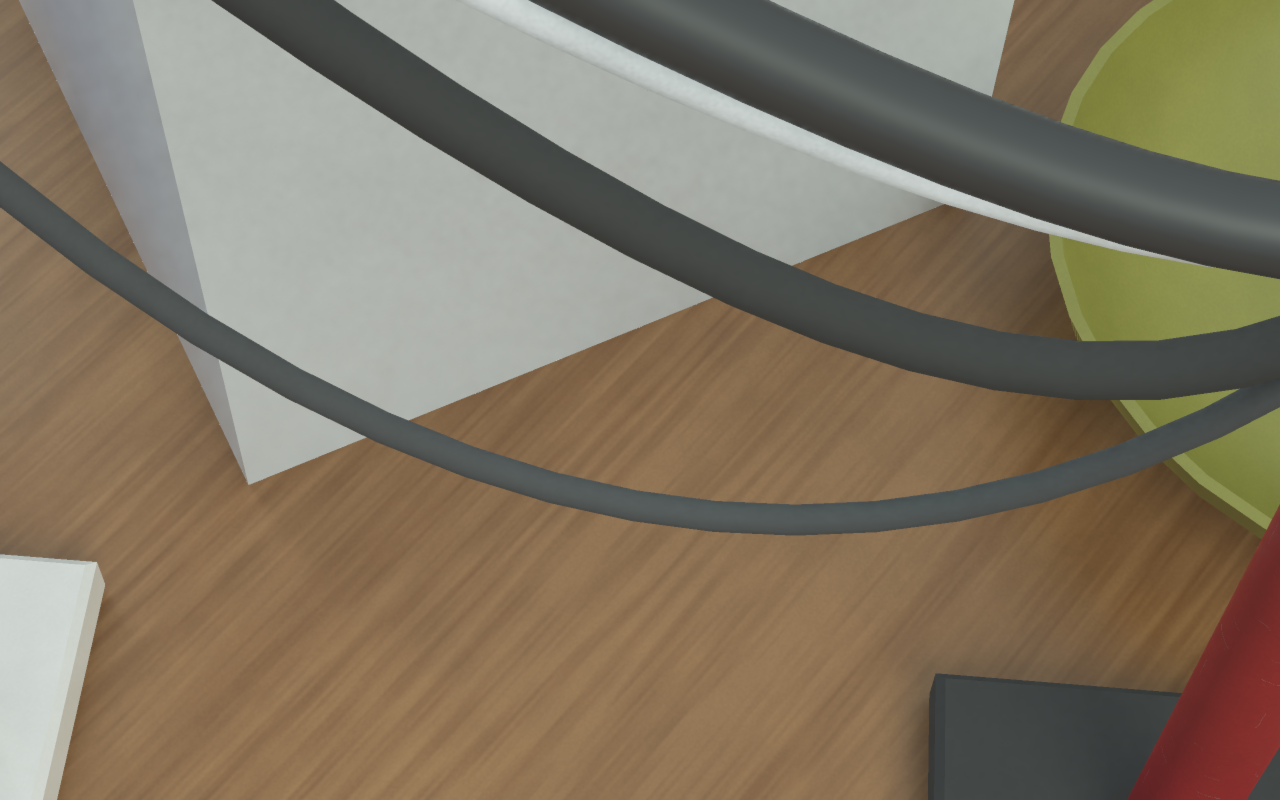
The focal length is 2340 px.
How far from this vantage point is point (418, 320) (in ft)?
1.756

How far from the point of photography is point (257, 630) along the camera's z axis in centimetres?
53.7

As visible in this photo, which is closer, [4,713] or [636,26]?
[636,26]

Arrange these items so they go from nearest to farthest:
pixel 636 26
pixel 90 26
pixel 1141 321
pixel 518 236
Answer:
1. pixel 636 26
2. pixel 90 26
3. pixel 518 236
4. pixel 1141 321

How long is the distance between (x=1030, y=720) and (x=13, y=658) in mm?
224

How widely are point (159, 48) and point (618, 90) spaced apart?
11.2 cm

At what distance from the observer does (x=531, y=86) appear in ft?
1.593

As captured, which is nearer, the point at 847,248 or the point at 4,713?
the point at 4,713

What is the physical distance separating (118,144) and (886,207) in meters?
0.191

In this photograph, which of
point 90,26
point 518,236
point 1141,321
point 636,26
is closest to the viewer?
point 636,26

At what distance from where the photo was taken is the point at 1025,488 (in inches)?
14.92

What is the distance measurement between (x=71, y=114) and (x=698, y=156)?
7.20 inches

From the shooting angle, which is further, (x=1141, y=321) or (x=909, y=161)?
(x=1141, y=321)

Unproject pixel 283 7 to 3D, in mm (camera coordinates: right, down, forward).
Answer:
(-44, -49, 291)

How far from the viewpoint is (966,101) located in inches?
11.85

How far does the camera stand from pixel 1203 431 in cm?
35.9

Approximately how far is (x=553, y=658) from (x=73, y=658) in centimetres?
10.7

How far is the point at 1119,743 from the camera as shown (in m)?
0.511

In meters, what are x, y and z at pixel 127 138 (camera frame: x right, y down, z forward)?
(-0.112, -0.057, 0.511)

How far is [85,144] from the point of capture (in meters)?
0.611

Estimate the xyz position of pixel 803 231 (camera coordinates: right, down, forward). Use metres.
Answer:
(0.041, -0.042, 0.584)

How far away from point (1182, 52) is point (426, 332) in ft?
0.684

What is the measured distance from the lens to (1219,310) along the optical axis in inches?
23.05
